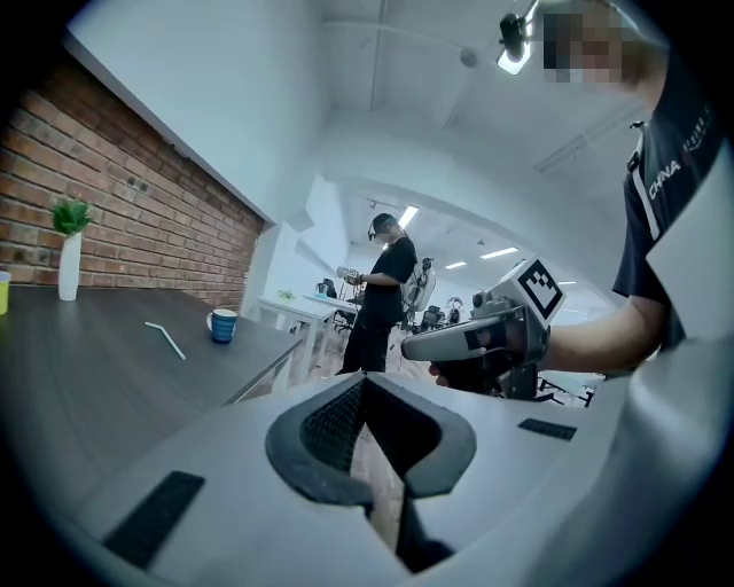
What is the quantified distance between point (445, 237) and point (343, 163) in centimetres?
355.5

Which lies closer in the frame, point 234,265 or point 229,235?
point 229,235

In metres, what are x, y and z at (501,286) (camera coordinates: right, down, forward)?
(0.148, -0.003, 0.160)

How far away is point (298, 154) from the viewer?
4.484 ft

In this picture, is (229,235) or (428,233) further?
(428,233)

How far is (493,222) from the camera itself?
5.477 ft

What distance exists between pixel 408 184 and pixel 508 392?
190.3 centimetres

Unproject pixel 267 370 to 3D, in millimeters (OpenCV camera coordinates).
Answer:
(-277, 233, 425)

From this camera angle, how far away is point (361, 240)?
5404 millimetres

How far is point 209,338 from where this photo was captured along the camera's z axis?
41.9 centimetres

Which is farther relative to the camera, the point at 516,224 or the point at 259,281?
the point at 516,224

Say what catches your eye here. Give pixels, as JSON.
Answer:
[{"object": "straw", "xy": [168, 337]}]

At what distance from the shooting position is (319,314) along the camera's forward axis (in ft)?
4.438

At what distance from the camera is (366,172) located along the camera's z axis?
157.0 cm

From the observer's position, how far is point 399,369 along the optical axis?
2.724 m

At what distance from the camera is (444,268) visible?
4915 millimetres

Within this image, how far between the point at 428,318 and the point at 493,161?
3360 mm

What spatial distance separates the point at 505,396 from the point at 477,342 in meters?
0.077
